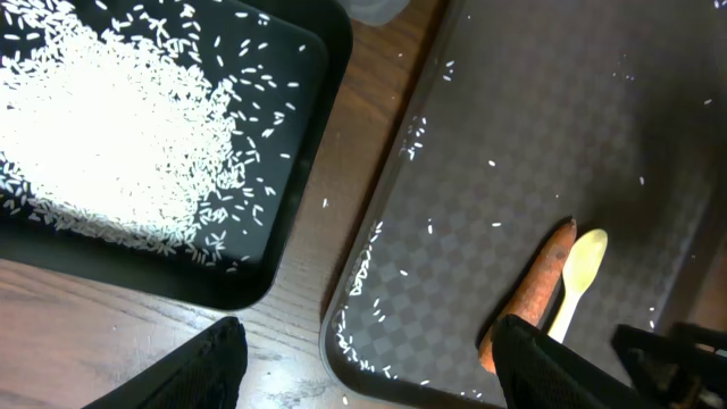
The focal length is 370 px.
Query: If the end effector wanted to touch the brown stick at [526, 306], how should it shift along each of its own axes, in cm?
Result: 11.6 cm to the right, 11.0 cm down and 13.7 cm forward
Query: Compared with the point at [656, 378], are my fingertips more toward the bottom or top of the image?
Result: top
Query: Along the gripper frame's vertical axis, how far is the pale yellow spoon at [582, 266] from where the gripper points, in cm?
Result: 9.6 cm down
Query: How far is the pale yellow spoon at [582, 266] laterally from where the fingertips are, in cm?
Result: 16.9 cm to the right
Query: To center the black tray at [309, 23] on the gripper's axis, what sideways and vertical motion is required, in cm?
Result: 3.5 cm to the left and 7.3 cm up
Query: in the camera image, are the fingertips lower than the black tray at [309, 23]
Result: yes
